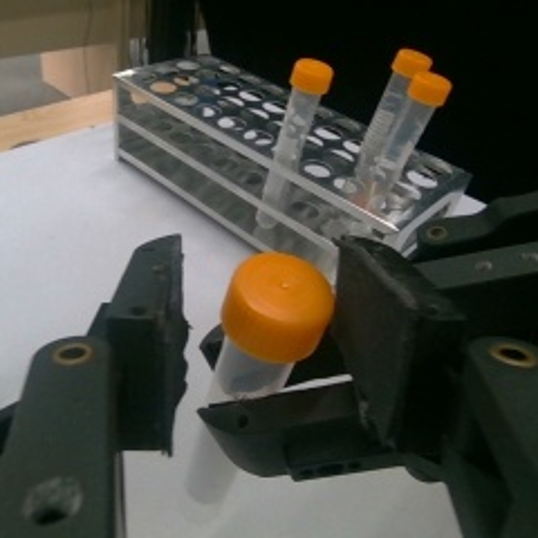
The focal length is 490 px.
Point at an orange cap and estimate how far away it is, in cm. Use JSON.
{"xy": [279, 301], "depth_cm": 9.4}
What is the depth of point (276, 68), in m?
1.238
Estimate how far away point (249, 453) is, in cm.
10.5
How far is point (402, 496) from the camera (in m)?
0.219
